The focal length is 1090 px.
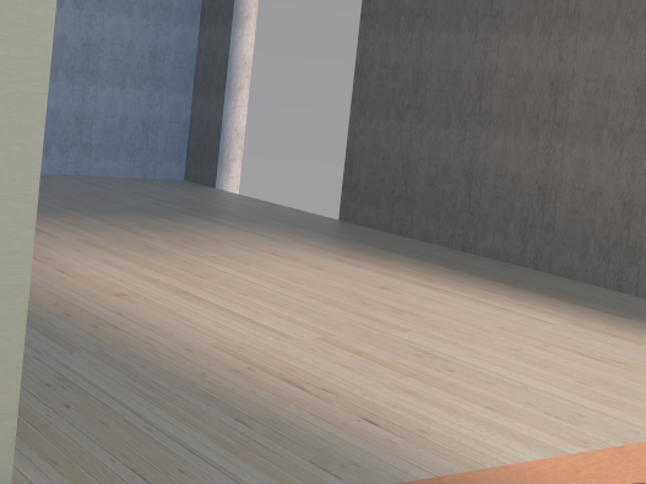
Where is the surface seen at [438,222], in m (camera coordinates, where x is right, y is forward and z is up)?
(0.61, 5.71, 0.10)

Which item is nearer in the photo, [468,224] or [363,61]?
[468,224]

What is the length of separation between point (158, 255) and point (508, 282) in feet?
4.90

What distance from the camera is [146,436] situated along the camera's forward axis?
221 cm

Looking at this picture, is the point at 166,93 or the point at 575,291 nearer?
the point at 575,291

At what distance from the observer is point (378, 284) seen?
4292mm

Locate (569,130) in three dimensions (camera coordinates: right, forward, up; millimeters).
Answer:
(1141, 4990, 516)

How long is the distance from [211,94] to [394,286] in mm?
3677

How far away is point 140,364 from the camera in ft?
9.02

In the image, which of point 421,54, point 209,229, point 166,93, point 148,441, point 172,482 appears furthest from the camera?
point 166,93

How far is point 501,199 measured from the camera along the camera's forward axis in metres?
5.34

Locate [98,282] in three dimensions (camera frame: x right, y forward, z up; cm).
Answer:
(-76, 374, -14)

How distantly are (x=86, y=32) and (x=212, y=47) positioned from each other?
88 centimetres

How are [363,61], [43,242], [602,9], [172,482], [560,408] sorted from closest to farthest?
1. [172,482]
2. [560,408]
3. [43,242]
4. [602,9]
5. [363,61]

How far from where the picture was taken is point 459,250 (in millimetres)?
5585

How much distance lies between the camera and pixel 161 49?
762 cm

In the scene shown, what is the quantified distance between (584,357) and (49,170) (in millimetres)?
4803

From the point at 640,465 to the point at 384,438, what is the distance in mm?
550

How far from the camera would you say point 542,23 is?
5118 mm

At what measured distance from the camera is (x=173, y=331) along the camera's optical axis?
314 centimetres

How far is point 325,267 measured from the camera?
15.0 feet

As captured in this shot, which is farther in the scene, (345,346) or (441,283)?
(441,283)

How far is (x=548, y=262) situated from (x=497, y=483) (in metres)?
3.06
